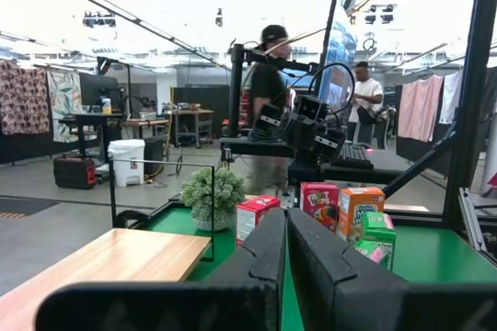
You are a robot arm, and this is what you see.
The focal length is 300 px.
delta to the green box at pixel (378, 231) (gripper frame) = right 0.148 m; down 0.159 m; forward 0.248 m
